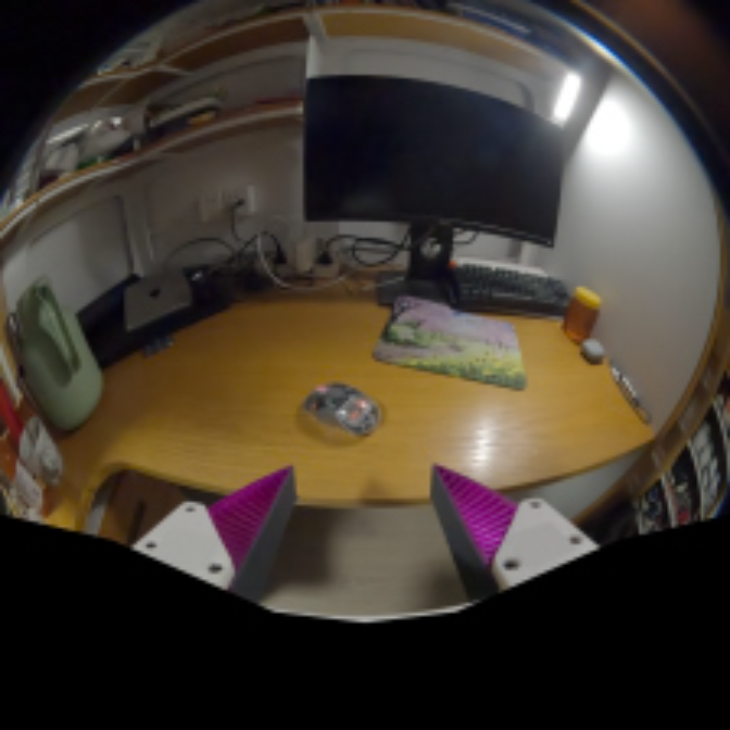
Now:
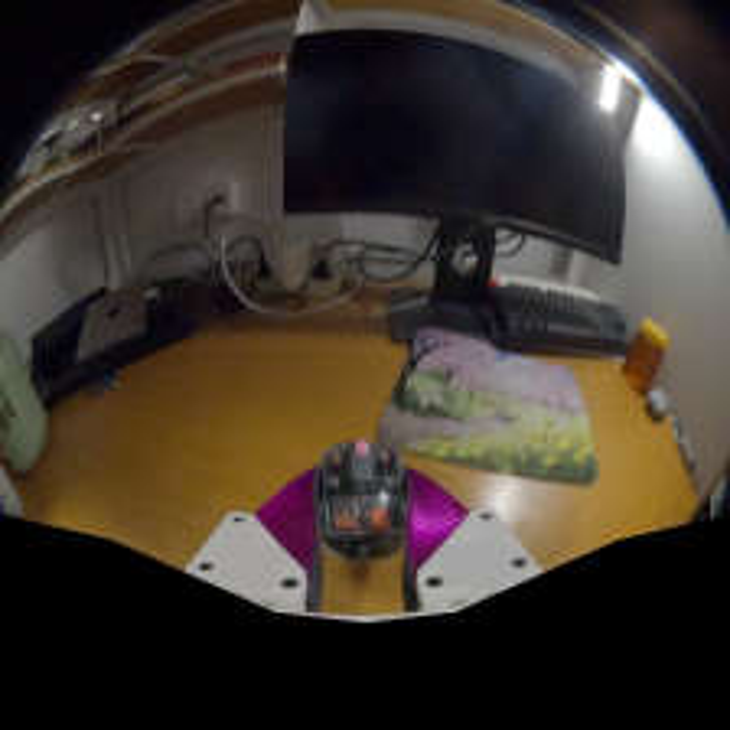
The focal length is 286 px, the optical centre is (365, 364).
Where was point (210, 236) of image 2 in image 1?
[235, 231]
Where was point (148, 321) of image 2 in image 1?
[193, 297]
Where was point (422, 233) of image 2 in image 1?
[399, 229]
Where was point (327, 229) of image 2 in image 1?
[328, 229]
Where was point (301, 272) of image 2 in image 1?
[310, 259]
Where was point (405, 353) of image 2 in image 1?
[389, 311]
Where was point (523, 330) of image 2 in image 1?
[472, 295]
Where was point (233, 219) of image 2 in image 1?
[250, 218]
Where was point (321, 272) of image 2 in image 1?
[324, 259]
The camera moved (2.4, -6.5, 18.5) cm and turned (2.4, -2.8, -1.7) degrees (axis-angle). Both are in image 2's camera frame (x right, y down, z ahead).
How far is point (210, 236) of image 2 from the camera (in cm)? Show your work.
In image 1: (235, 231)
Lens distortion: too large to triangulate
Estimated depth ≈ 58.0 cm
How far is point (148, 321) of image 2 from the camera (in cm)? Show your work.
In image 1: (193, 297)
Lens distortion: too large to triangulate
Estimated depth ≈ 37.4 cm
